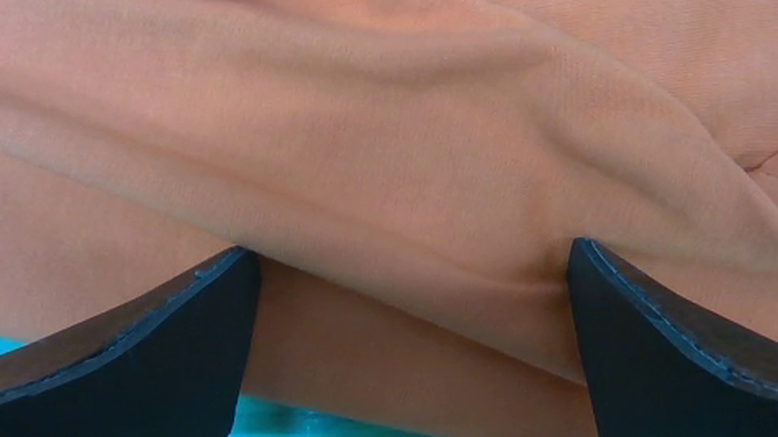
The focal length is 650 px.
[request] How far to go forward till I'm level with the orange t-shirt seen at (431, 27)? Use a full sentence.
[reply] The forward distance from the fingertips along the gripper's pointing direction to the orange t-shirt seen at (431, 27) is 39 millimetres.
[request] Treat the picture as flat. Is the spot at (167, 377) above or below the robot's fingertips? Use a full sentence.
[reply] In the picture, the spot at (167, 377) is below the robot's fingertips.
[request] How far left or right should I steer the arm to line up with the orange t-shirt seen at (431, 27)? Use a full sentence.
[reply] I need to move sideways to line up with the orange t-shirt seen at (431, 27), and the move is 5 millimetres right.
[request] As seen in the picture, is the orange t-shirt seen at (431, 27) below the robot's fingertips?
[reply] No.
